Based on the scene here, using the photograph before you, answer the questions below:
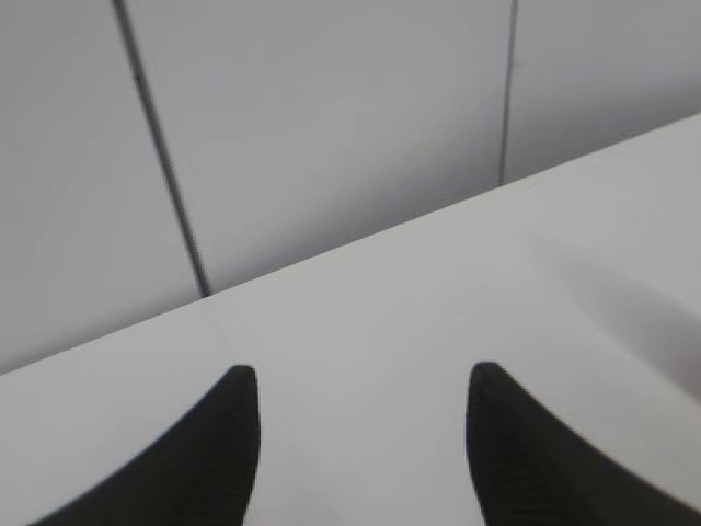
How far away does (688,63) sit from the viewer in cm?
64.3

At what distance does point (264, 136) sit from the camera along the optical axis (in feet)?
1.376

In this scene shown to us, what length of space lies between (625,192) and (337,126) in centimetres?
27.4

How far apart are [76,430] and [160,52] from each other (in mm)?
247

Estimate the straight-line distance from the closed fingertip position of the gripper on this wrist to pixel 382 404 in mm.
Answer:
216

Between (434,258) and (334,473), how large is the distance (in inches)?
7.85

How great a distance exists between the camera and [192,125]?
0.389 m

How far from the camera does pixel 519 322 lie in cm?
36.8

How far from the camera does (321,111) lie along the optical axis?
17.02 inches

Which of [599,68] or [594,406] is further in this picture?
[599,68]

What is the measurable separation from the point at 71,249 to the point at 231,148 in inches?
5.33

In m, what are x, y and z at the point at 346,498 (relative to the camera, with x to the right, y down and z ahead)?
(-0.002, 0.131, 0.281)

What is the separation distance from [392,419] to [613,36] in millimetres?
467

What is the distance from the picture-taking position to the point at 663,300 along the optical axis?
37.8 cm

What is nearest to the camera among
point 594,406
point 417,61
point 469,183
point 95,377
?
point 594,406

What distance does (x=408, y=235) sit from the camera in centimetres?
46.9

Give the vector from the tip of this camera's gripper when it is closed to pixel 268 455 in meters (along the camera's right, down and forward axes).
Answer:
(-0.049, 0.088, 0.187)

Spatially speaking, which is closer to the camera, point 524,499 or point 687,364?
point 524,499

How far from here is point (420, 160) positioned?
509mm

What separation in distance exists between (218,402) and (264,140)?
34.4 cm

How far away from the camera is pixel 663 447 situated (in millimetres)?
283

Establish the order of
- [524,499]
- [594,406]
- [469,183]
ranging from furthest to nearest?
[469,183], [594,406], [524,499]

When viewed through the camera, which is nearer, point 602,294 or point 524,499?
point 524,499

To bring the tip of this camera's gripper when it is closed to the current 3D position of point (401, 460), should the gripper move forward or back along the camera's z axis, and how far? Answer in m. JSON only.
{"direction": "forward", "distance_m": 0.174}

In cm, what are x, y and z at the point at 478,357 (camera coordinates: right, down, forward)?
(8.2, 7.2, 34.7)

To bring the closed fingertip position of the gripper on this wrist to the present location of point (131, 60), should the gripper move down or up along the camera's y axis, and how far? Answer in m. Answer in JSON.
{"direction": "up", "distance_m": 0.151}

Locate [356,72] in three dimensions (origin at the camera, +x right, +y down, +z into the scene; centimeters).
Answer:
(0.5, -13.8, 43.2)
